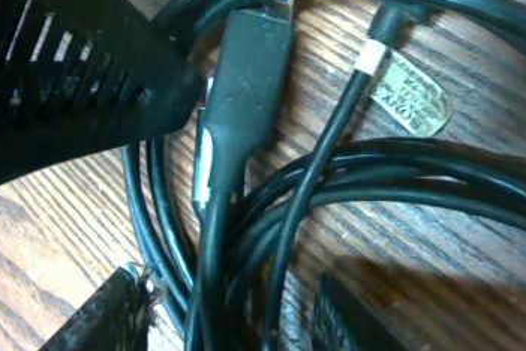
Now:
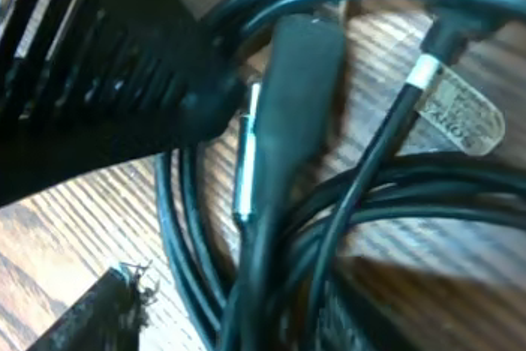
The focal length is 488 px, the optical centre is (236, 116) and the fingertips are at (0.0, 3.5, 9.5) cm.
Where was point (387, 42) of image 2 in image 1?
[336, 33]
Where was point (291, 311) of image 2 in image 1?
[254, 294]
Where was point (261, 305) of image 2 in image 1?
[218, 285]
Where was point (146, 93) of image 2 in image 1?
[101, 90]
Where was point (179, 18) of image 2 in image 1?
[123, 19]
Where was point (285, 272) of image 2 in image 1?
[244, 255]
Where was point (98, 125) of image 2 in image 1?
[55, 121]
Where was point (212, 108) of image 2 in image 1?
[171, 102]
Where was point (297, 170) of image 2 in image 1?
[249, 158]
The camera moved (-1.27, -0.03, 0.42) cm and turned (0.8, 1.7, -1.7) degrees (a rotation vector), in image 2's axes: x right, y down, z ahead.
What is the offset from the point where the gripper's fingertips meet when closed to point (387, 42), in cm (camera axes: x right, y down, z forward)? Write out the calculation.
In image 1: (336, 33)
Lens distortion: small
With the camera's turn undone = (336, 33) rotated by (-0.8, -1.7, 1.7) degrees = (323, 43)
Parallax in x = 323 - 387 = -64 px
Pixels from centre = 323 - 236 = 87 px
Depth = (focal length · move right - pixels from centre · move ahead) / parallax = (488 · (-1.27) - 87 · 0.42) / (-64) = (-619.76 - 36.54) / (-64) = -656.3 / (-64) = 10.3 cm
Right of the camera = (x - centre x) · depth / focal length = (387 - 236) · 10.3 / 488 = 3.2 cm
Down from the camera = (y - centre y) · depth / focal length = (42 - 116) · 10.3 / 488 = -1.6 cm
Offset = (right, down, depth) - fingertips = (3.2, -1.6, 10.3) - (0.0, 3.5, 9.5) = (3.2, -5.1, 0.8) cm
Between the fingers? no
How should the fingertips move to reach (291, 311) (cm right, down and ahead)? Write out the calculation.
In image 1: (254, 294)
Lens distortion: small
With the camera's turn undone = (254, 294) rotated by (-0.8, -1.7, 1.7) degrees = (234, 302)
Parallax in x = 234 - 291 = -57 px
Pixels from centre = 234 - 236 = -2 px
Depth = (focal length · move right - pixels from centre · move ahead) / parallax = (488 · (-1.27) - (-2) · 0.42) / (-57) = (-619.76 - (-0.84)) / (-57) = -618.92 / (-57) = 10.9 cm
Right of the camera = (x - centre x) · depth / focal length = (291 - 236) · 10.9 / 488 = 1.2 cm
Down from the camera = (y - centre y) · depth / focal length = (311 - 116) · 10.9 / 488 = 4.4 cm
Offset = (right, down, depth) - fingertips = (1.2, 4.4, 10.9) - (0.0, 3.5, 9.5) = (1.2, 0.9, 1.4) cm
Between the fingers? maybe
